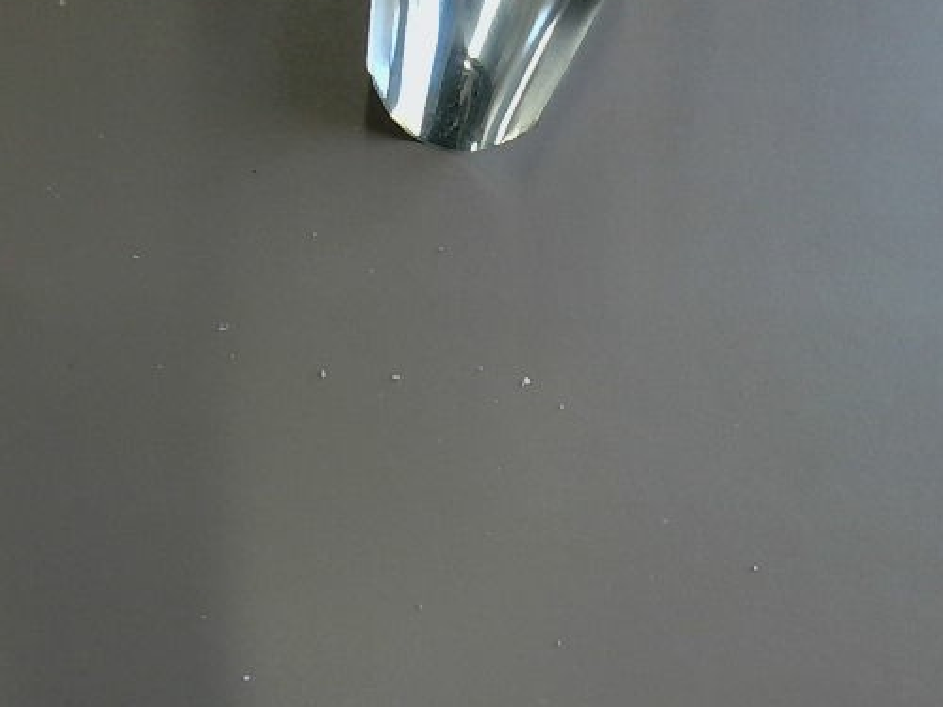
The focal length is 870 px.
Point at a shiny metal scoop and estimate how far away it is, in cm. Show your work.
Location: (479, 10)
Endpoints: (368, 38), (581, 38)
Span in pixels = 581 - 368 = 213 px
True span ≈ 8.1 cm
Depth = focal length × true span / span in pixels = 870 × 8.1 / 213 = 33.1 cm
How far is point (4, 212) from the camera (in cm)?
33.6
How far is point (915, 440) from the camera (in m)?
0.363
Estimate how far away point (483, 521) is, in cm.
35.0
